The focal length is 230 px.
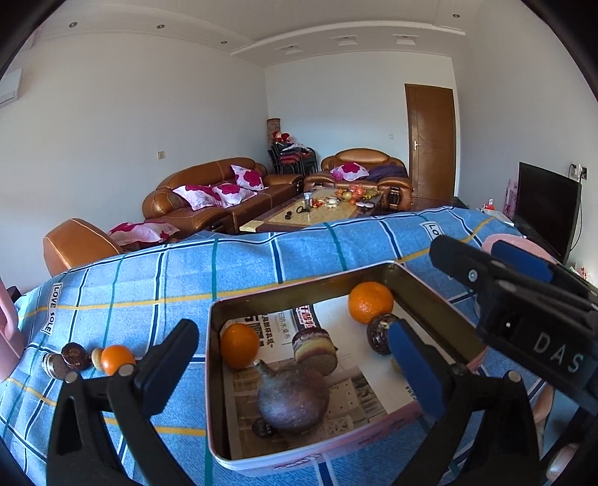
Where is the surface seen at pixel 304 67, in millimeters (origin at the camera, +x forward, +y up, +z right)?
(3202, 3533, 220)

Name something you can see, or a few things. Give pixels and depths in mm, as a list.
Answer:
- big dark pear-shaped fruit [293,398]: 115 mm
- counter [149,283]: 253 mm

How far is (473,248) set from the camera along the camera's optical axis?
0.083 m

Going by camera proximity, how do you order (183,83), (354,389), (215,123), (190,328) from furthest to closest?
(215,123), (183,83), (354,389), (190,328)

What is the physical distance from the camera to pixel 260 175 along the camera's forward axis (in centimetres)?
318.9

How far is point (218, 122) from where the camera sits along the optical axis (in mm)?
2813

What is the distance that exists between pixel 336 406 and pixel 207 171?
9.451 feet

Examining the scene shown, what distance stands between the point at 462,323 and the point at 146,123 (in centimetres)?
287.7

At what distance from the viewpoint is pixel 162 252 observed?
0.279 metres

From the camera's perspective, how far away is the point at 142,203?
2051mm

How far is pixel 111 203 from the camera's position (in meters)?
1.705

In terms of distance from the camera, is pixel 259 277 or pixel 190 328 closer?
pixel 190 328

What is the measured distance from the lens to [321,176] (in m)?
3.176

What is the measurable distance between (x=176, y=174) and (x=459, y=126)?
442.5 centimetres

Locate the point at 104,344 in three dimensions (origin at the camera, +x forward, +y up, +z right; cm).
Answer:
(19.5, -11.0, -23.2)

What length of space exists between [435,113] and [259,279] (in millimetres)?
4320

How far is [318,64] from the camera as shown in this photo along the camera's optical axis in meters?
3.096

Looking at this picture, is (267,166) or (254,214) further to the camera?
(267,166)
